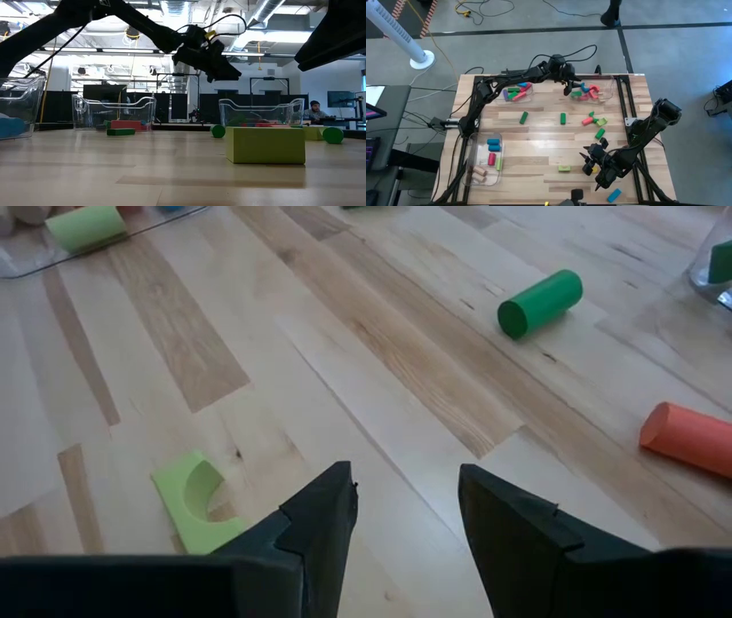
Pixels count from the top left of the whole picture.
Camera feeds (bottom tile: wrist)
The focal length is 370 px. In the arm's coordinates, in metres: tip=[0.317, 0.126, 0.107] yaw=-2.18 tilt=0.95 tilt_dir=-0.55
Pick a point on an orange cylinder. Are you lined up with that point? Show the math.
Orange cylinder: at (689, 438)
Going straight down, the gripper lands at: (406, 562)
Gap right in the picture ≈ 0.162 m
Gap up in the picture ≈ 0.059 m
Picture right, in the arm's axes = (cos(yaw), sin(yaw)) = (cos(-2.18), sin(-2.18)) = (-0.572, -0.820)
Picture up, in the arm's axes = (-sin(yaw), cos(yaw)) = (0.820, -0.572)
Move = gap right · picture right + gap up · picture up = 0.162 · (-0.572, -0.820) + 0.059 · (0.820, -0.572) = (-0.044, -0.167) m
New position = tip + move = (0.317, 0.126) + (-0.044, -0.167) = (0.273, -0.041) m
Length of the move = √((-0.044)² + (-0.167)²) = 0.173 m
Lined up (within 0.02 m)? 0.173 ≥ 0.02, so no
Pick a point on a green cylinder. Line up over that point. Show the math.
Green cylinder: at (539, 303)
Going straight down, the gripper lands at: (406, 562)
Gap right in the picture ≈ 0.103 m
Gap up in the picture ≈ 0.172 m
Picture right, in the arm's axes = (cos(yaw), sin(yaw)) = (cos(-2.18), sin(-2.18)) = (-0.572, -0.820)
Picture up, in the arm's axes = (-sin(yaw), cos(yaw)) = (0.820, -0.572)
Move = gap right · picture right + gap up · picture up = 0.103 · (-0.572, -0.820) + 0.172 · (0.820, -0.572) = (0.082, -0.183) m
New position = tip + move = (0.317, 0.126) + (0.082, -0.183) = (0.399, -0.057) m
Length of the move = √(0.082² + (-0.183)²) = 0.201 m
Lined up already (within 0.02 m)? 0.201 ≥ 0.02, so no
